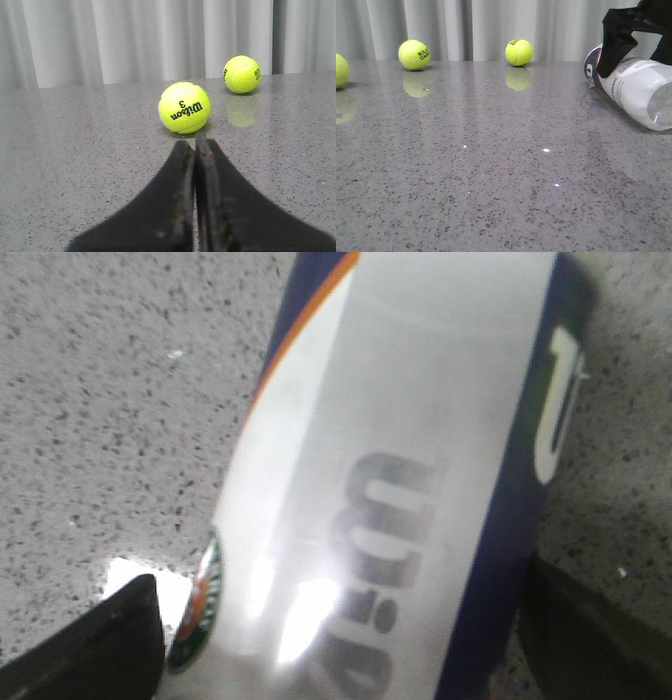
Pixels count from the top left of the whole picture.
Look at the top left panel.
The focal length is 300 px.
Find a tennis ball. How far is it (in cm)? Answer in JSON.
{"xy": [184, 107], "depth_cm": 36.8}
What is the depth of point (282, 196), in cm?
26.6
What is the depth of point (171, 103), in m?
0.373
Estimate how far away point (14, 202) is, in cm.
28.4
